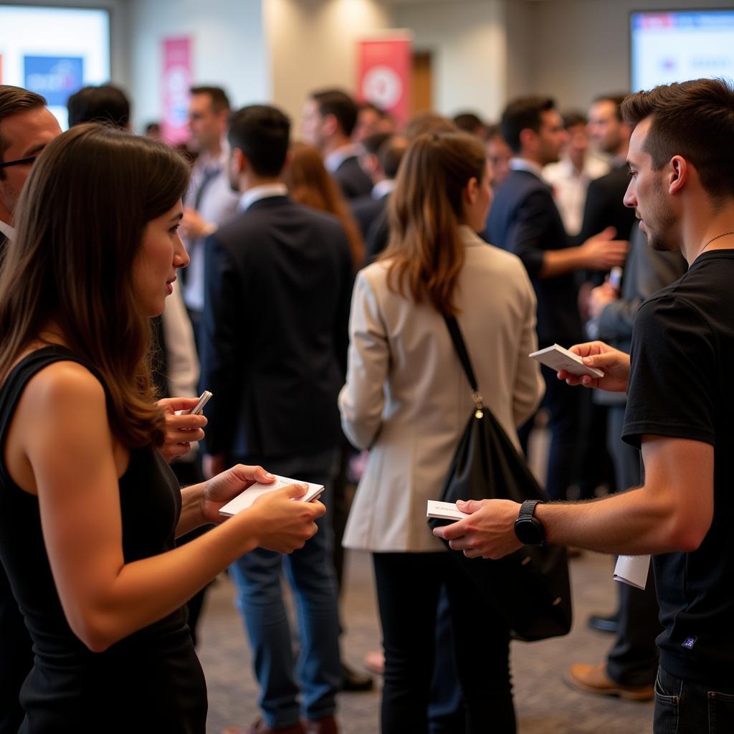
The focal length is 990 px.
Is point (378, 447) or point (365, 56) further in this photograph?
point (365, 56)

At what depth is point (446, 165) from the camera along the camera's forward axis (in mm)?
2445

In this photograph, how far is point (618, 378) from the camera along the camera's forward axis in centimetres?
202

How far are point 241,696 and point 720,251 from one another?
239 centimetres

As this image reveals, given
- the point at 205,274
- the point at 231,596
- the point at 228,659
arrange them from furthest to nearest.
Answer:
the point at 231,596 → the point at 228,659 → the point at 205,274

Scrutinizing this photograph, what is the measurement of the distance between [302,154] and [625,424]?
96.5 inches

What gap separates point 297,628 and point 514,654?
891mm

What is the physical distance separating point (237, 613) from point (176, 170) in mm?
2934

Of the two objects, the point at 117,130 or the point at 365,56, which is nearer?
the point at 117,130

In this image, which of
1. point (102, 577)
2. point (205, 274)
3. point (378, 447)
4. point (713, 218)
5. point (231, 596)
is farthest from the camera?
point (231, 596)

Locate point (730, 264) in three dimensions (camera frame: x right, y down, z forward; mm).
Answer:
(566, -159, 1552)

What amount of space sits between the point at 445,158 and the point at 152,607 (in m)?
1.48

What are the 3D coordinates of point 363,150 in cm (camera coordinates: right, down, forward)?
(-2, -146, 672)

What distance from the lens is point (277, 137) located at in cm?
306

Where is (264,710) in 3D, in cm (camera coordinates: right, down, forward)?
(-30, 102, 296)

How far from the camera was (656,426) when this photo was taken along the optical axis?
1.46 m

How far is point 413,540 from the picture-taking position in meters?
2.39

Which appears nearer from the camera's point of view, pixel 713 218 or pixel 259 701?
pixel 713 218

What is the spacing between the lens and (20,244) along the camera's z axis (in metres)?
1.36

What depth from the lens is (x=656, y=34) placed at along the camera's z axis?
6.26 meters

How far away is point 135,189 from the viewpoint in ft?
4.49

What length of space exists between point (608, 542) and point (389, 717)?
1.09 metres

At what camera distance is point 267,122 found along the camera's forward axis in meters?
3.04
